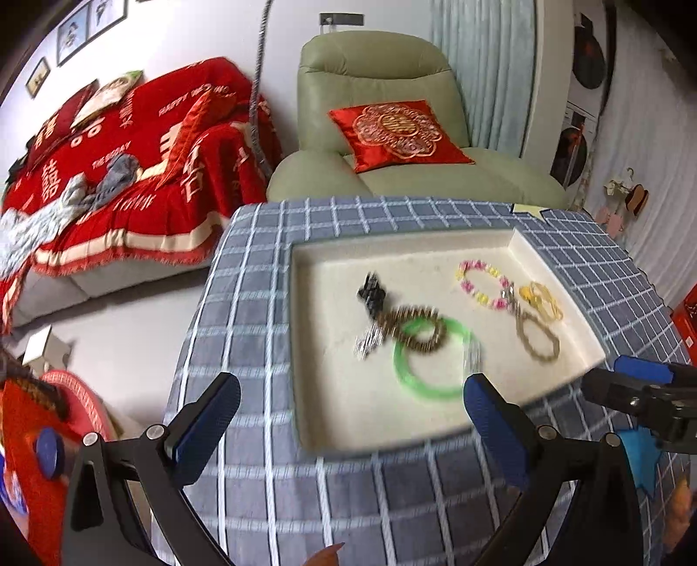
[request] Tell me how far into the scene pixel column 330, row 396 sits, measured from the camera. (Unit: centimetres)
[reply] 19.8 cm
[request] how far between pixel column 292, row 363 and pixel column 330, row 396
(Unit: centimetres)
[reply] 4.2 cm
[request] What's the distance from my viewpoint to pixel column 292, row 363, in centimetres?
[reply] 18.4 cm
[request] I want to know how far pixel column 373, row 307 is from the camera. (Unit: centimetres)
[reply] 23.9 cm
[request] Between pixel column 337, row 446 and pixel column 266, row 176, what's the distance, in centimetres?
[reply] 78.7 cm
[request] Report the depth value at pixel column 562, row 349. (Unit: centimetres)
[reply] 21.5 cm
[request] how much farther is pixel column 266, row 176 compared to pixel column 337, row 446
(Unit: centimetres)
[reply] 56.9 cm
